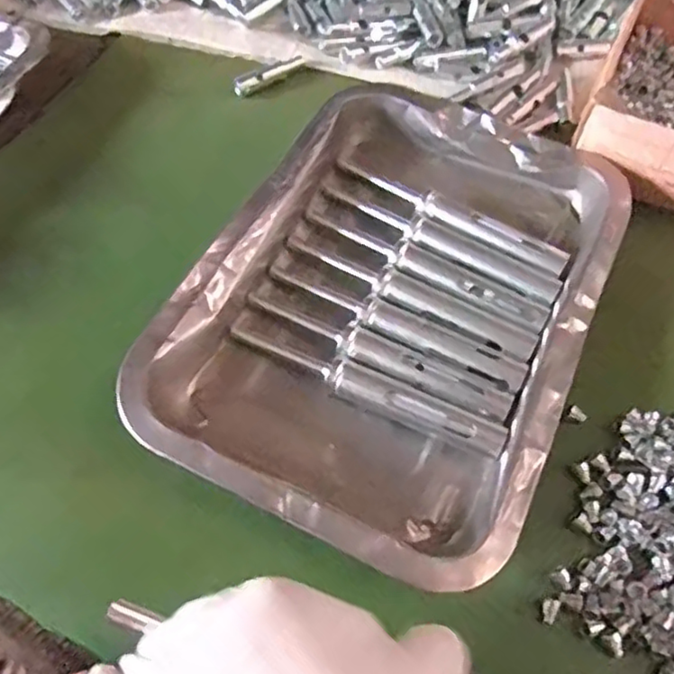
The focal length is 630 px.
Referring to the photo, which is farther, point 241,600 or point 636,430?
point 636,430

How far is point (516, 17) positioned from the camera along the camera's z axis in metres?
0.44

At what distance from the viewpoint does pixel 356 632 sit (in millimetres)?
202

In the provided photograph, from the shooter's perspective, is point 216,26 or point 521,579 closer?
point 521,579

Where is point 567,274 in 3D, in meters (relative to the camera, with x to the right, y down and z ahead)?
(0.119, -0.032, 0.329)

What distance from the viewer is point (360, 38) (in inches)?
17.19

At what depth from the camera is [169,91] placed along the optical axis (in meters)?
0.44

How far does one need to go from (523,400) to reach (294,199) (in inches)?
6.43

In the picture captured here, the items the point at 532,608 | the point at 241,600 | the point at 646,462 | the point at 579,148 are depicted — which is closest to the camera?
the point at 241,600

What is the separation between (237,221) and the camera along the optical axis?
331 mm

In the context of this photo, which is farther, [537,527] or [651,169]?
[651,169]

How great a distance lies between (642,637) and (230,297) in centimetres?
23.8

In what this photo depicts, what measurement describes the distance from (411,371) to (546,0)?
30.5 cm

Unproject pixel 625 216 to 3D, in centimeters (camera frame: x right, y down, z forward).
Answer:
(15.4, -6.4, 33.9)

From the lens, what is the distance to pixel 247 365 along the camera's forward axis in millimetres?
321

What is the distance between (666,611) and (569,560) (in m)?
0.04

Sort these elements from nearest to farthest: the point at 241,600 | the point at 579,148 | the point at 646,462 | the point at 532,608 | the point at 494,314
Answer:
the point at 241,600 < the point at 532,608 < the point at 646,462 < the point at 494,314 < the point at 579,148

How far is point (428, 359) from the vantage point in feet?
1.02

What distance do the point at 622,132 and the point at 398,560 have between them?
0.828ft

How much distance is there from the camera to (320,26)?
45.7 cm

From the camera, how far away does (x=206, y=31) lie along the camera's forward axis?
0.46m

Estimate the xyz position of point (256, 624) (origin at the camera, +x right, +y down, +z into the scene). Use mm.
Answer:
(-25, 88, 194)

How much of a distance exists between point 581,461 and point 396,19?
325 millimetres
